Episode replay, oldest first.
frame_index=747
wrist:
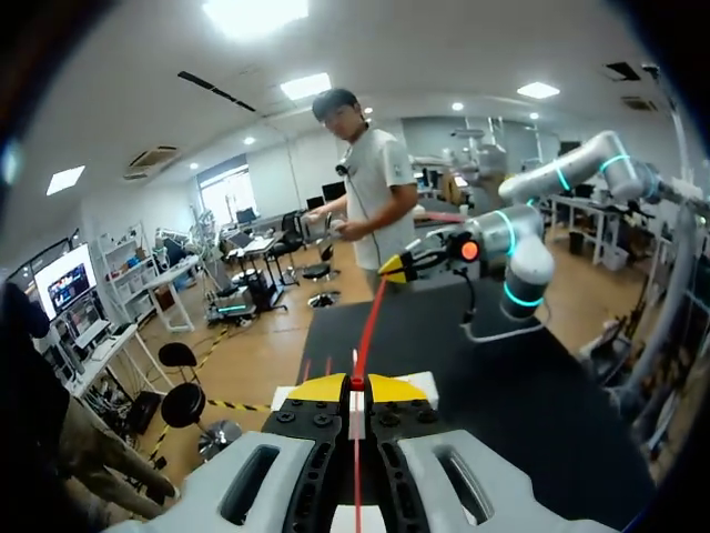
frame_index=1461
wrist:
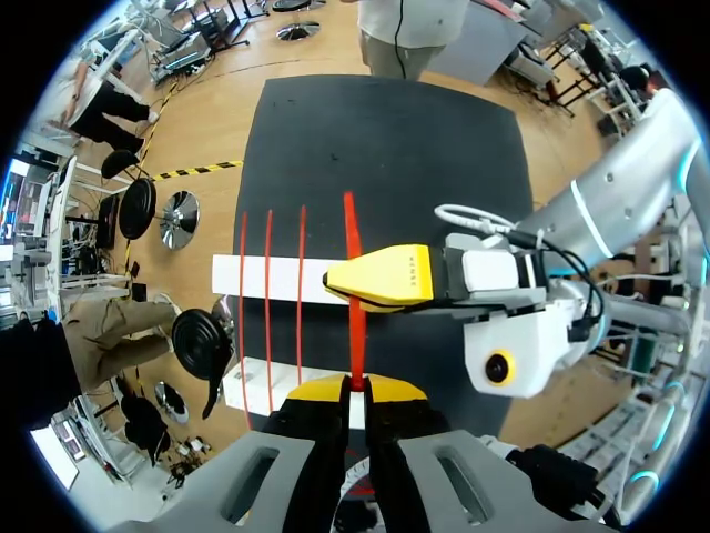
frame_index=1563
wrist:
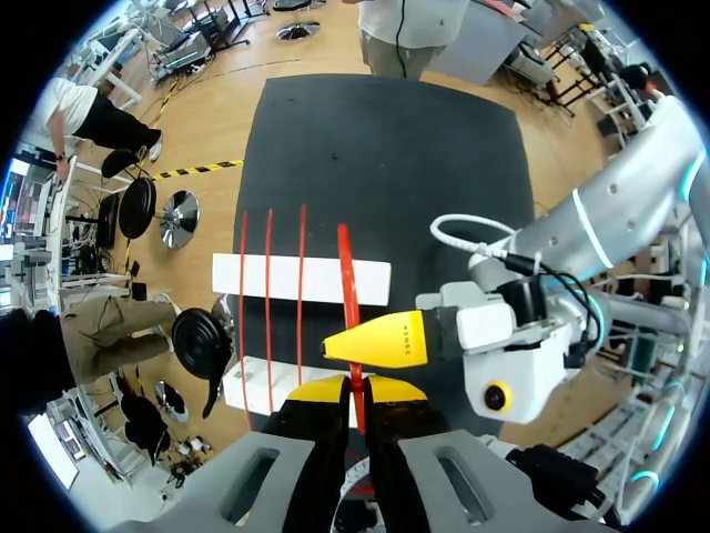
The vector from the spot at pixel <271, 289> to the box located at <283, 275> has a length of 0.03 meters.
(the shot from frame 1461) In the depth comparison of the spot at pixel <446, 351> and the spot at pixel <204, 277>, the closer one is the spot at pixel <446, 351>.
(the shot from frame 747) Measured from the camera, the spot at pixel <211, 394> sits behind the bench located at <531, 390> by 1.06 meters.
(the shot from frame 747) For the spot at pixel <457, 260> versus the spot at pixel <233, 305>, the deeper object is the spot at pixel <233, 305>.
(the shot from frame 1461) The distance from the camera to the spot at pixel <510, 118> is 0.45 meters.
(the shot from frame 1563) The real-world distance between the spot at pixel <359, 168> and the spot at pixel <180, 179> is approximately 1.47 meters.
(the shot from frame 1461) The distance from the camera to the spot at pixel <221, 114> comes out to 1.14 meters.
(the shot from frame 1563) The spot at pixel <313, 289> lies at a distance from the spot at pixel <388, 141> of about 0.34 meters.
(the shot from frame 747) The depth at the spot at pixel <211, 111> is 2.00 meters.
